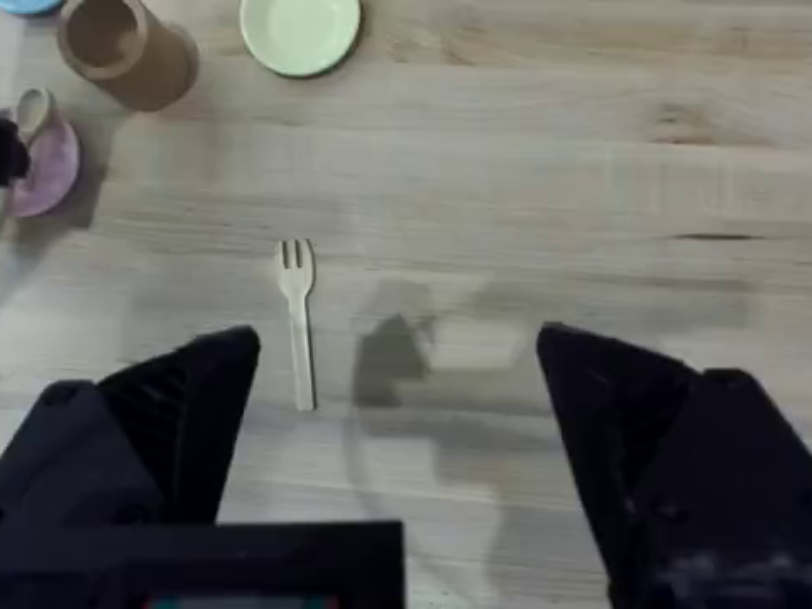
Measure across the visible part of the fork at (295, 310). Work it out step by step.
True size ≈ 10.9 cm
Endpoints: (295, 239), (297, 406)
Apparent size = √((297 - 295)² + (406 - 239)²) = 167 px
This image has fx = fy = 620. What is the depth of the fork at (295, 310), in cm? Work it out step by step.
Distance from the camera = focal length × true size / apparent size = 620 × 10.9 / 167 = 40.5 cm
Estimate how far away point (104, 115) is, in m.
0.425
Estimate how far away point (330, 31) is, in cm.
40.9
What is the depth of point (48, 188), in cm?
41.8
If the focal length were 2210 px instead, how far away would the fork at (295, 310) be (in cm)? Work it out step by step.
Distance from the camera = focal length × true size / apparent size = 2210 × 10.9 / 167 = 144.2 cm
